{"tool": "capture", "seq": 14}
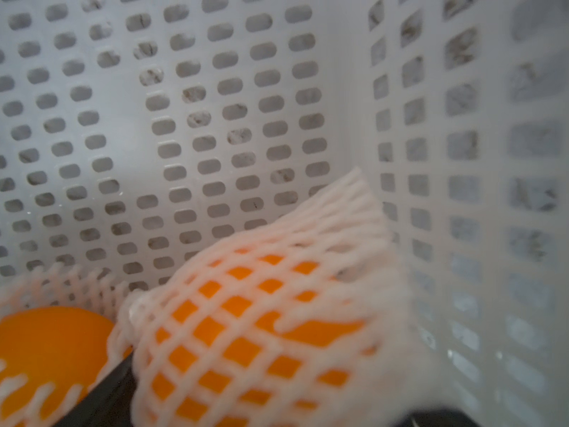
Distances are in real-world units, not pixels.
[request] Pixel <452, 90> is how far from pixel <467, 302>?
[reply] Approximately 2 in.
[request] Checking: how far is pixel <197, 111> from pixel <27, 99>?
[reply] Approximately 3 in.
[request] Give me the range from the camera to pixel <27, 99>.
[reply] Approximately 4 in.
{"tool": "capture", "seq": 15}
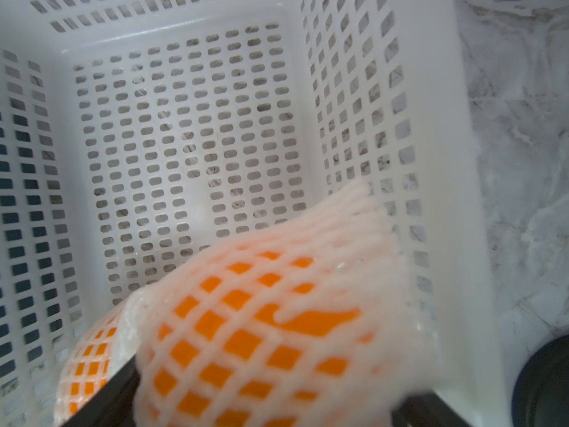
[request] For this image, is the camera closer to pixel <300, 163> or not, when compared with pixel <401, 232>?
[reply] No.
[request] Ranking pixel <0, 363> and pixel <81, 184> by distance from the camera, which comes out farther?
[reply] Pixel <81, 184>.
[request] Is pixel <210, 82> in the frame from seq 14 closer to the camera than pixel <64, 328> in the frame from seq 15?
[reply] Yes.
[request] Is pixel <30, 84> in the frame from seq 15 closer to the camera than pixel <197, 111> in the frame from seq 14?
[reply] No.
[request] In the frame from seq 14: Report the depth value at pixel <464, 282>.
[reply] Approximately 3 in.
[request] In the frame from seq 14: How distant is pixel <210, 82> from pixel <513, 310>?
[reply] Approximately 5 in.
